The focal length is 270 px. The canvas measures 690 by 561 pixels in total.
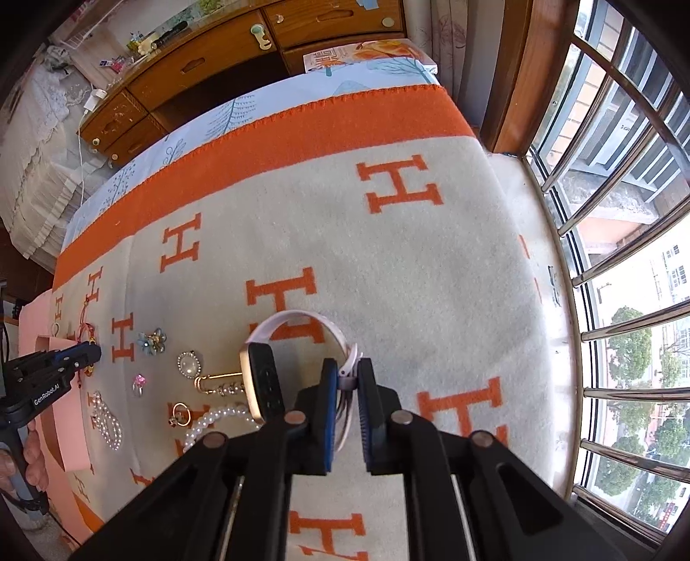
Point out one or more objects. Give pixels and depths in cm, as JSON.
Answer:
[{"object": "pearl brooch", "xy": [189, 365], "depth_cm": 15.5}, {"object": "blue flower brooch", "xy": [152, 340], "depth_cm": 15.5}, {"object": "orange-and-cream blanket", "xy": [388, 268], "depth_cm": 14.5}, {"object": "smartwatch", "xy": [262, 379], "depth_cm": 12.2}]

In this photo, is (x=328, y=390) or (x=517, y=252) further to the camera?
(x=517, y=252)

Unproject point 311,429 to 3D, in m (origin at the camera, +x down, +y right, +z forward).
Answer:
(0.043, -0.011, 0.078)

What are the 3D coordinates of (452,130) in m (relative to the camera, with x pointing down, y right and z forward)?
(-0.126, 0.081, 0.160)

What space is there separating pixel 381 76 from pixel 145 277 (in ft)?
0.966

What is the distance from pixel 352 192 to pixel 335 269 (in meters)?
0.053

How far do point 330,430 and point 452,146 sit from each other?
190mm

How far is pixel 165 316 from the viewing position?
169 mm

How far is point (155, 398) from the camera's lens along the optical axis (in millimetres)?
156

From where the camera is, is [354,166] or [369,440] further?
[354,166]

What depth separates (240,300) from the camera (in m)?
0.158

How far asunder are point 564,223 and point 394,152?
55.7cm

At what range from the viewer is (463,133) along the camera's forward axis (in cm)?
15.8

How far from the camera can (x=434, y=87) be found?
0.175 m

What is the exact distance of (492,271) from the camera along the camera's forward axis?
0.436 feet

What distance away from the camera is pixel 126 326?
17.8 cm

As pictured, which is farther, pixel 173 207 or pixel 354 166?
pixel 173 207

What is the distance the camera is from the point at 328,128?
0.591 feet
